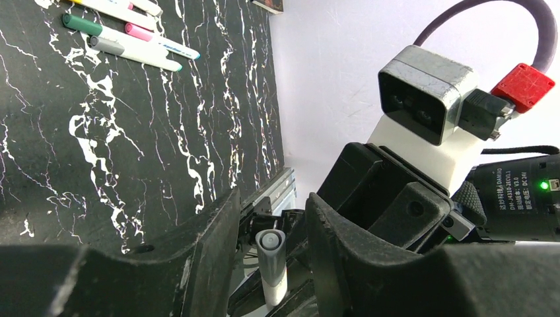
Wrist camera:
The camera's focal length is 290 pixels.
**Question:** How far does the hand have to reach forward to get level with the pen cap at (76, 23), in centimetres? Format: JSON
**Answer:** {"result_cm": 18.0}

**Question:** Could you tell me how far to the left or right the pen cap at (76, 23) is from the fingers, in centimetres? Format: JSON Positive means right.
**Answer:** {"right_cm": -18.1}

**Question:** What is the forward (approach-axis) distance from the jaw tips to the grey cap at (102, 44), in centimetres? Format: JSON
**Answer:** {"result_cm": 18.6}

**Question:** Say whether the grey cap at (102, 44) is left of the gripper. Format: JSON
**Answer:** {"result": true}

